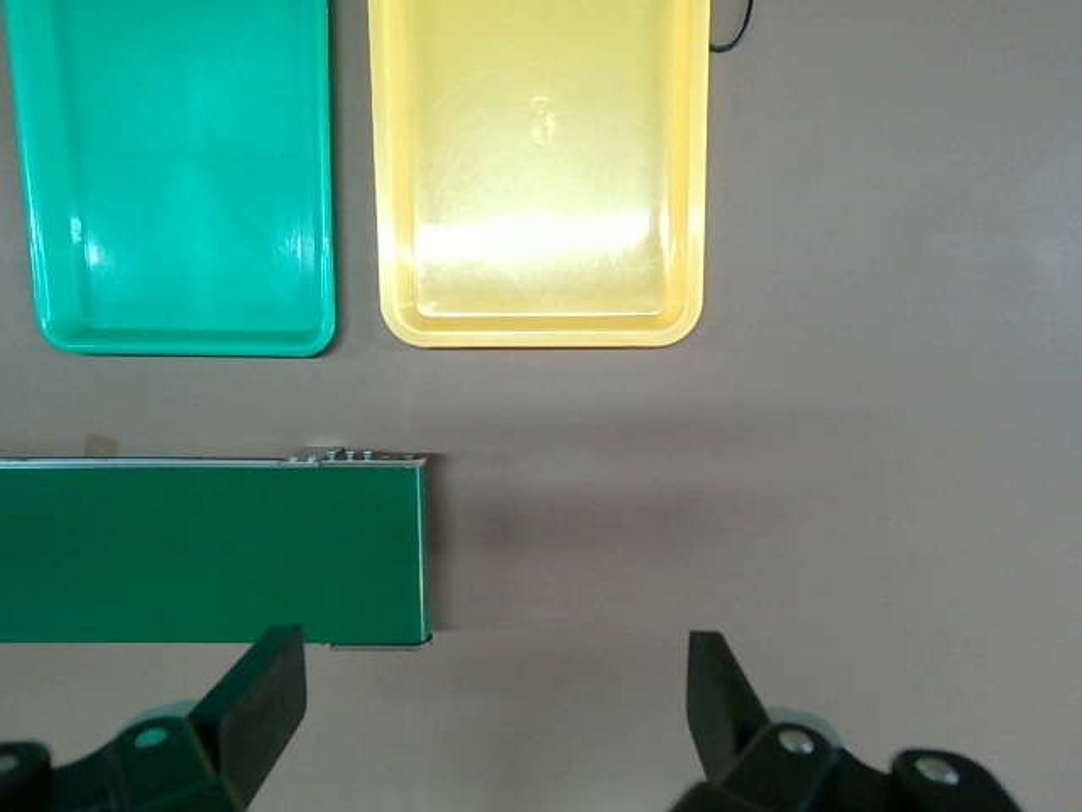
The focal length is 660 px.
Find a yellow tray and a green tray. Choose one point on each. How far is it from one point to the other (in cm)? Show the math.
Yellow tray: pixel (543, 122), depth: about 53.9 cm
Green tray: pixel (174, 119), depth: about 54.2 cm
Difference across the image: about 30.8 cm
Depth difference = 54.2 - 53.9 = 0.3 cm
Straight-line distance = sqrt(difference across the image^2 + depth difference^2) = sqrt(30.8^2 + 0.3^2) = 30.8 cm
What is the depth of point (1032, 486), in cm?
58.0
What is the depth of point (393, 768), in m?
0.626
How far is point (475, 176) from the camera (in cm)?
54.6
